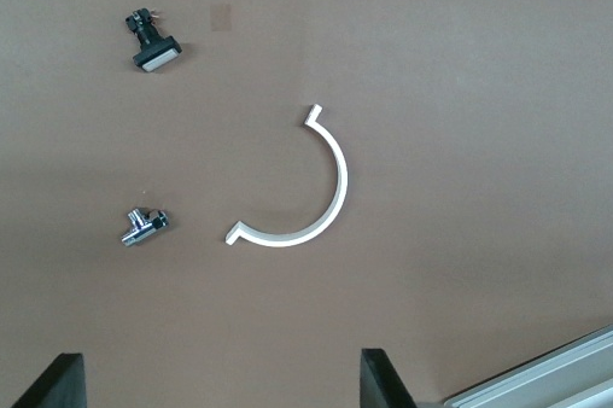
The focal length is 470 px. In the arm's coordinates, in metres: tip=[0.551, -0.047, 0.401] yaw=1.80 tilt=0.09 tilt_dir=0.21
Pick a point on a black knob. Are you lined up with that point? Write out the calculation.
Black knob: pixel (152, 45)
Going straight down, the gripper lands at: (246, 175)
Gap right in the picture ≈ -0.099 m
Gap up in the picture ≈ 0.151 m
Picture right, in the arm's axes = (cos(yaw), sin(yaw)) = (cos(1.80), sin(1.80)) = (-0.227, 0.974)
Picture up, in the arm's axes = (-sin(yaw), cos(yaw)) = (-0.974, -0.227)
Move = gap right · picture right + gap up · picture up = -0.099 · (-0.227, 0.974) + 0.151 · (-0.974, -0.227) = (-0.125, -0.131) m
New position = tip + move = (0.551, -0.047) + (-0.125, -0.131) = (0.426, -0.178) m
Distance to move = √((-0.125)² + (-0.131)²) = 0.181 m
Lined up (within 0.02 m)? 0.181 ≥ 0.02, so no
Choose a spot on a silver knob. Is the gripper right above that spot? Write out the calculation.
Silver knob: pixel (145, 226)
Going straight down, the gripper lands at: (246, 175)
Gap right in the picture ≈ -0.121 m
Gap up in the picture ≈ -0.055 m
Picture right, in the arm's axes = (cos(yaw), sin(yaw)) = (cos(1.80), sin(1.80)) = (-0.227, 0.974)
Picture up, in the arm's axes = (-sin(yaw), cos(yaw)) = (-0.974, -0.227)
Move = gap right · picture right + gap up · picture up = -0.121 · (-0.227, 0.974) + (-0.055) · (-0.974, -0.227) = (0.081, -0.105) m
New position = tip + move = (0.551, -0.047) + (0.081, -0.105) = (0.632, -0.152) m
Distance to move = √(0.081² + (-0.105)²) = 0.133 m
Lined up (within 0.02 m)? 0.133 ≥ 0.02, so no
